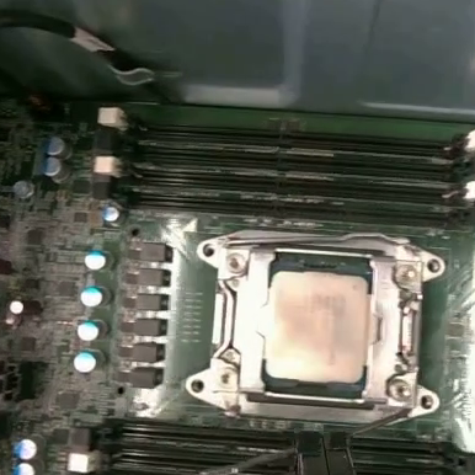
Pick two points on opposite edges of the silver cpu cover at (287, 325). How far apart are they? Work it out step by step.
Real size ~ 8.2 cm
Edges: (215, 323), (419, 330)
Size in pixels = sqrt((419 - 215)**2 + (330 - 323)**2) = 204 px
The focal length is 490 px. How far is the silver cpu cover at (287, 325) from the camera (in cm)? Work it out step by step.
Depth = focal length * real size / size in pixels = 490 * 8.2 / 204 = 19.7 cm
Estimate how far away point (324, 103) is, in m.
0.205
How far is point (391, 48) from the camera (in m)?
0.160
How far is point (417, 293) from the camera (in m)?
0.198
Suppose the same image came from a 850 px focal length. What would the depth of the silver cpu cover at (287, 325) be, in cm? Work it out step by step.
Depth = focal length * real size / size in pixels = 850 * 8.2 / 204 = 34.2 cm
